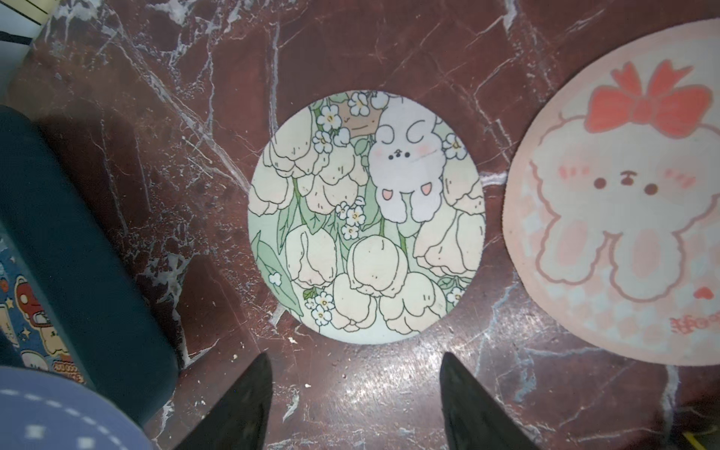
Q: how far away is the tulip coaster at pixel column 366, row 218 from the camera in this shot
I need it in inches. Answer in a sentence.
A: In camera coordinates, the tulip coaster at pixel column 366, row 218 has a depth of 7.5 in.
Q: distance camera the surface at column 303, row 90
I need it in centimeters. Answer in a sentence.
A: From the lens, the surface at column 303, row 90 is about 19.1 cm away.
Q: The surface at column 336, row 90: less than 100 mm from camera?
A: No.
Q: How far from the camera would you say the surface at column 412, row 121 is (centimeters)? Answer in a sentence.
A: The surface at column 412, row 121 sits 17.2 cm from the camera.
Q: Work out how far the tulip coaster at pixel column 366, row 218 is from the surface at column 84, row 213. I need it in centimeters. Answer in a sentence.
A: Between the tulip coaster at pixel column 366, row 218 and the surface at column 84, row 213, the distance is 27.6 cm.
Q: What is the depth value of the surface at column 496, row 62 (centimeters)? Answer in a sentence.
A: Looking through the camera, the surface at column 496, row 62 is about 15.7 cm away.
